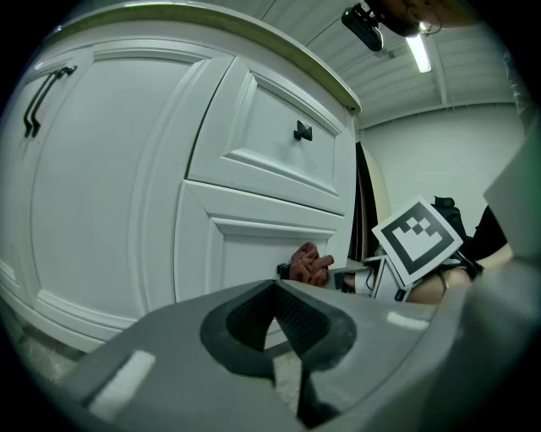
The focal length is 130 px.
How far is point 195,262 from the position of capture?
12.0 cm

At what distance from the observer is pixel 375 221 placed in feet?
4.36

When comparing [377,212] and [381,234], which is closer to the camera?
[381,234]

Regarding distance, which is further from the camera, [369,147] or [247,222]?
[369,147]

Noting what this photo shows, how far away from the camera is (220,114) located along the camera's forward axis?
12.4 cm

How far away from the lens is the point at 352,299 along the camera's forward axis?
0.07 metres

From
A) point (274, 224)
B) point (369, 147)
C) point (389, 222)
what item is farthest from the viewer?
point (369, 147)

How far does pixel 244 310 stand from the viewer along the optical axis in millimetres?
68

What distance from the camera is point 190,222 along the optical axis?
116 millimetres

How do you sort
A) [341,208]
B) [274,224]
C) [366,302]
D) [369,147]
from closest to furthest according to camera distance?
[366,302], [274,224], [341,208], [369,147]

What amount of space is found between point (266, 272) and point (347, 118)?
0.43 metres

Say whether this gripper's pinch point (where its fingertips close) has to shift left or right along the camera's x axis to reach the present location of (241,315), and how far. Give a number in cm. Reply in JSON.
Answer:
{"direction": "left", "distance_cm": 2.6}

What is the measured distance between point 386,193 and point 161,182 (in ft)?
8.88

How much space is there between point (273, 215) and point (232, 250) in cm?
6.7

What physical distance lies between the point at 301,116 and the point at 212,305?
285mm

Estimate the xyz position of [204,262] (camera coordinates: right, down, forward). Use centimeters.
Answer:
(-7.1, 5.1, 12.5)

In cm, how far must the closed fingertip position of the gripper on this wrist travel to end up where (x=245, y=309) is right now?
4.8

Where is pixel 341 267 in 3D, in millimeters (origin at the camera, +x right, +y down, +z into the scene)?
(166, 121, 265)

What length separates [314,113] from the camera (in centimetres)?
20.3

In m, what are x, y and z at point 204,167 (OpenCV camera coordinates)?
(-0.071, -0.052, 0.123)

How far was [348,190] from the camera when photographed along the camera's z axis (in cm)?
26.6

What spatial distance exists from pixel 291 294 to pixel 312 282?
0.08 metres

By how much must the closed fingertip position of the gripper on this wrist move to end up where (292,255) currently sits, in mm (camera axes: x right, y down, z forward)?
(26, 8, 83)

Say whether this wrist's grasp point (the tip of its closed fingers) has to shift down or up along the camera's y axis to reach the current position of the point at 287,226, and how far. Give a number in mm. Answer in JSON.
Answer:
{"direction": "up", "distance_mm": 38}

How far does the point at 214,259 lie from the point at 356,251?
179.2 cm

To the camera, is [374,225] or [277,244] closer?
[277,244]

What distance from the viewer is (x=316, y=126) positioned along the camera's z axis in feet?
0.70
